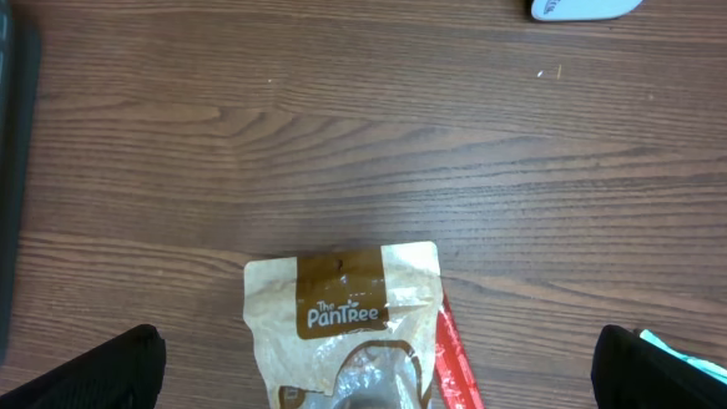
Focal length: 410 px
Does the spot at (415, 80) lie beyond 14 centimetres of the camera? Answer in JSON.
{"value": true}
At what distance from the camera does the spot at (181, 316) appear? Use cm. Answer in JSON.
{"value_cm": 34.0}
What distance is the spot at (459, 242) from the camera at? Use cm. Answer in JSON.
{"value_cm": 33.6}
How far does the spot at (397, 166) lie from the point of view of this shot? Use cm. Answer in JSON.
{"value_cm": 34.5}
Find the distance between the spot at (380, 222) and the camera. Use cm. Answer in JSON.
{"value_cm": 34.1}
